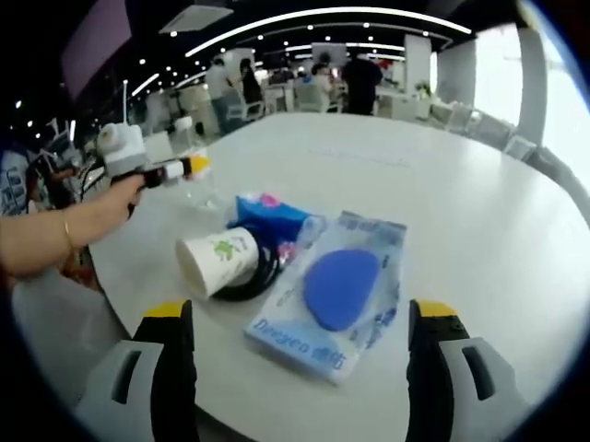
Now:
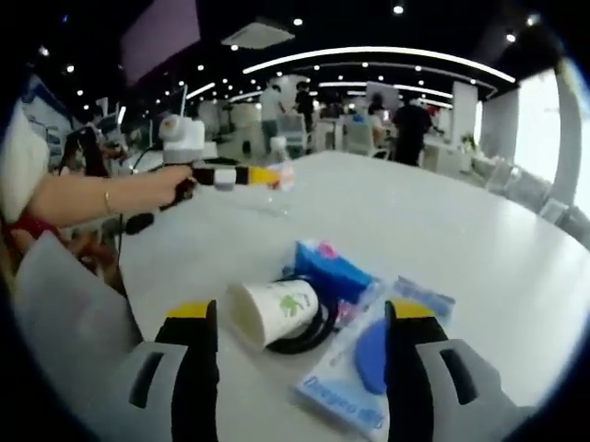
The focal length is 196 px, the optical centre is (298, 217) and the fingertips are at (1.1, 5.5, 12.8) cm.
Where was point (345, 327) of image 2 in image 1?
[288, 266]
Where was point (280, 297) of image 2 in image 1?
[215, 243]
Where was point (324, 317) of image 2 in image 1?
[267, 259]
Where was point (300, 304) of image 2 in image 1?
[236, 247]
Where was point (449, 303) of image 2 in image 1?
[400, 230]
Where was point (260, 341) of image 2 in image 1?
[204, 291]
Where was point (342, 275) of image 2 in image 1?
[279, 217]
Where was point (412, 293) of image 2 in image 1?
[358, 225]
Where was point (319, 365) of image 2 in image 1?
[265, 306]
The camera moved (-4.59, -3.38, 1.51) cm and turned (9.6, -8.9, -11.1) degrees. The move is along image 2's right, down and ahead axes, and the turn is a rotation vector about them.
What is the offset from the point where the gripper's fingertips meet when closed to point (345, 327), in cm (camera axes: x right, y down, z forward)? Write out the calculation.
In image 1: (288, 266)
Lens distortion: too large to triangulate
Depth by eye ≈ 19.7 cm
Right of the camera ≈ 5.4 cm
Down from the camera ≈ 12.8 cm
From the fingertips = (right, down, depth) − fingertips = (5.4, 12.8, 19.7) − (1.1, 5.5, 12.8) = (4.3, 7.3, 6.9) cm
Between the fingers? no
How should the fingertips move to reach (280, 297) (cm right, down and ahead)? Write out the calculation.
In image 1: (215, 243)
Lens distortion: too large to triangulate
Depth by eye ≈ 17.8 cm
Right of the camera ≈ -1.7 cm
Down from the camera ≈ 7.8 cm
From the fingertips = (right, down, depth) − fingertips = (-1.7, 7.8, 17.8) − (1.1, 5.5, 12.8) = (-2.8, 2.3, 5.0) cm
Between the fingers? no
